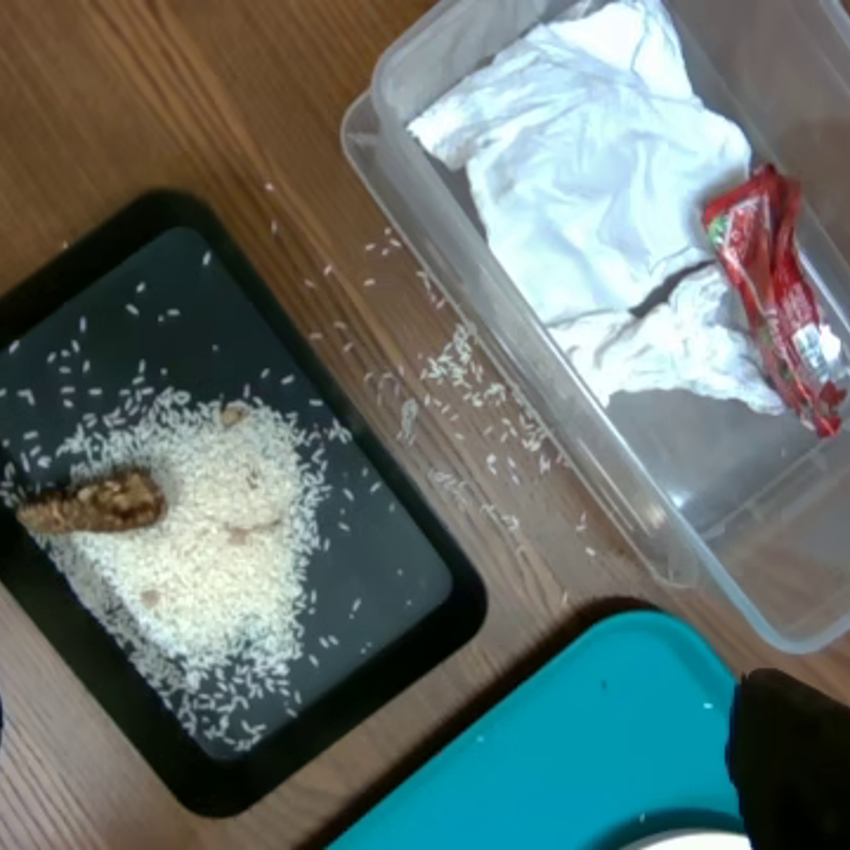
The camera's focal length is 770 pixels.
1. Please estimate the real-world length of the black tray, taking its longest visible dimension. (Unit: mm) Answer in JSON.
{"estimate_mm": 288}
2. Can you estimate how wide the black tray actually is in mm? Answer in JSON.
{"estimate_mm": 198}
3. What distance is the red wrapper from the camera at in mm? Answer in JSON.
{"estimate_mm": 381}
